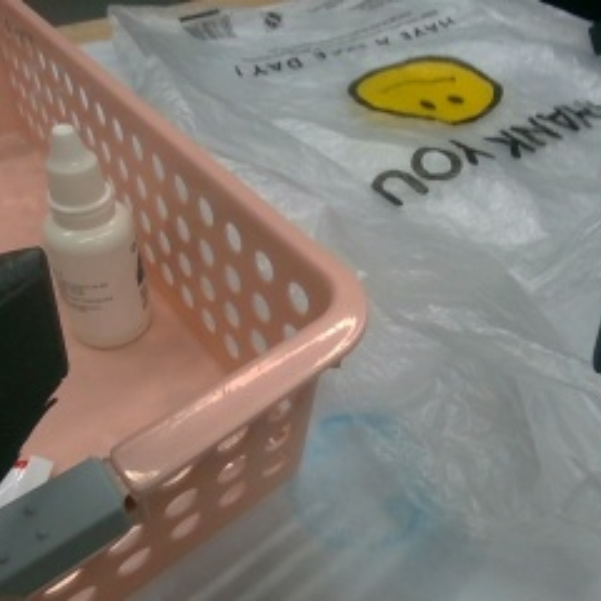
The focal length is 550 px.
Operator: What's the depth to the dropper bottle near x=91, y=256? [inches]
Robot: about 7.1 in
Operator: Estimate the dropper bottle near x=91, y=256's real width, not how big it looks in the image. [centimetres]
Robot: about 3.0 cm
